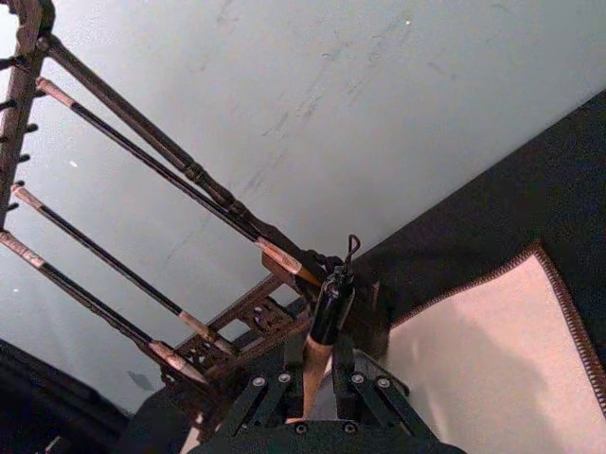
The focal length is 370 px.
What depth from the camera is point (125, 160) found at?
488 millimetres

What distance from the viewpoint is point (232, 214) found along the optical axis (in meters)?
0.268

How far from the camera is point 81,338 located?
812 mm

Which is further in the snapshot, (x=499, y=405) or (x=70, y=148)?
(x=70, y=148)

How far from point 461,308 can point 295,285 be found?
0.120m

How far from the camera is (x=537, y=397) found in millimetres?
182

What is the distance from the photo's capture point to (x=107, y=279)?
0.659 metres

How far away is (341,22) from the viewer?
33.1cm

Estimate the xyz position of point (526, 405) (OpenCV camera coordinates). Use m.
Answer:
(0.113, 0.089, 0.184)

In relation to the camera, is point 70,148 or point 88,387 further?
point 88,387

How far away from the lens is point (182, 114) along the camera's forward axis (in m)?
0.427

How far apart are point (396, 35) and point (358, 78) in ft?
0.160

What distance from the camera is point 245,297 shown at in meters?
0.333

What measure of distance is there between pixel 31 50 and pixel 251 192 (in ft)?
0.858

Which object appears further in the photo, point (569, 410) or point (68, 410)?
point (68, 410)

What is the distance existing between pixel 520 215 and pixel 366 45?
0.197 m

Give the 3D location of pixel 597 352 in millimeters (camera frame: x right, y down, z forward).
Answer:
(142, 60, 176)

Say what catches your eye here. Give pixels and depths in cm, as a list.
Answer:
- handle (317, 350): 15.0 cm
